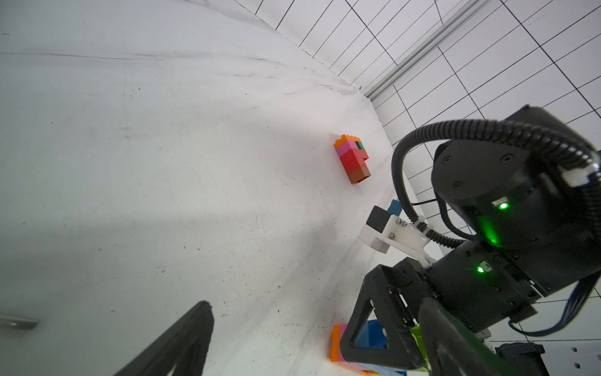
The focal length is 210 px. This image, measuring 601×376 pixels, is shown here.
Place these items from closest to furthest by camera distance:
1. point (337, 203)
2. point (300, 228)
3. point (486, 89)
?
1. point (300, 228)
2. point (337, 203)
3. point (486, 89)

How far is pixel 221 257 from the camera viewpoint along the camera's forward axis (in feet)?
0.604

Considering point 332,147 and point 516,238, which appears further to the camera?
point 332,147

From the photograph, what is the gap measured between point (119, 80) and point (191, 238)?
0.146 metres

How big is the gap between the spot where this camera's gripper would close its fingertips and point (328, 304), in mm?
171

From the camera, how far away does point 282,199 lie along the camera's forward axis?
0.875ft

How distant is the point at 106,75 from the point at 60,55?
2.6 centimetres

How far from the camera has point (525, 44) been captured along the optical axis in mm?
568

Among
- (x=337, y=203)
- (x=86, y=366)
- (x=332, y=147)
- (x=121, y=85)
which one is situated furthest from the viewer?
(x=332, y=147)

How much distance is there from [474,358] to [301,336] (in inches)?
7.05

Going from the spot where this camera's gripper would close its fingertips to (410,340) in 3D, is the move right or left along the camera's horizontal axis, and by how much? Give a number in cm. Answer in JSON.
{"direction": "right", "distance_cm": 6.9}

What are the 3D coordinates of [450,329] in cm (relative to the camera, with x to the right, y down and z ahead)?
(4.8, 4.5, 7.3)

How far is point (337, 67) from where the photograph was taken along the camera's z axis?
654 millimetres

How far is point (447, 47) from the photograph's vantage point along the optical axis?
683 mm

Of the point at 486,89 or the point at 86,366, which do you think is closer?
the point at 86,366

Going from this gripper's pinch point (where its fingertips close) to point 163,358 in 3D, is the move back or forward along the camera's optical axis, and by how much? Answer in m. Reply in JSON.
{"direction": "back", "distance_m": 0.029}

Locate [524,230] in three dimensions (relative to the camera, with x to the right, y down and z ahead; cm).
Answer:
(12.1, 2.2, 12.0)

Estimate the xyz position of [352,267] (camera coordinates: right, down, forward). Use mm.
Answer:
(61, 107, 310)

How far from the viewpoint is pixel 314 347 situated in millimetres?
211

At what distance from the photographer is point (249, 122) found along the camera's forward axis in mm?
283

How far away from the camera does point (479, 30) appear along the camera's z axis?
24.90 inches

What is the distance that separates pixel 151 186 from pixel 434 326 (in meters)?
0.201

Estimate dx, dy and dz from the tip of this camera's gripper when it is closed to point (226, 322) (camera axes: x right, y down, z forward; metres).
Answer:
(-0.067, 0.048, 0.071)

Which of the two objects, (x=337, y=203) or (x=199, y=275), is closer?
(x=199, y=275)

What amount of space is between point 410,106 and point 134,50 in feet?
2.528

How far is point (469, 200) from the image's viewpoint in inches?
4.79

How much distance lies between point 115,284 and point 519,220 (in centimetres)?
24.2
